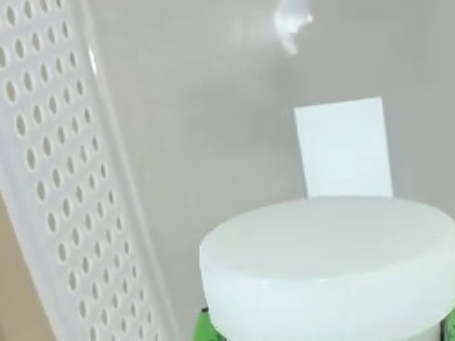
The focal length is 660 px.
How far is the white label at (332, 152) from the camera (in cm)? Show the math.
Actual size: about 3.5 cm
Opposite edges: (301, 157), (386, 146)
Apparent size = sqrt((386 - 301)^2 + (157 - 146)^2) = 86 px
Distance = focal length * actual size / apparent size = 660 * 3.5 / 86 = 26.9 cm
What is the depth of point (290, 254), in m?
0.13
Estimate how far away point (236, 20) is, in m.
0.25
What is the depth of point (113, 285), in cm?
25.7
